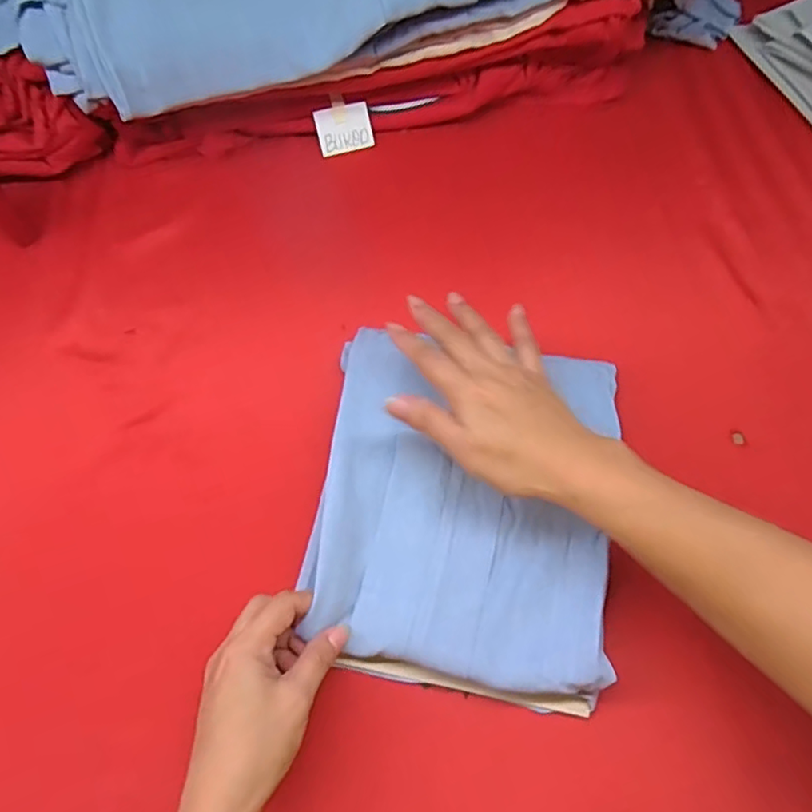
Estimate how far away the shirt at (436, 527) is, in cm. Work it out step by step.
Opposite edges: (545, 356), (545, 713)
Actual span ≈ 24.9 cm
Span in pixels = 713 - 356 = 357 px
Focal length ≈ 580 px
Depth = focal length · actual span / span in pixels = 580 · 24.9 / 357 = 40.5 cm
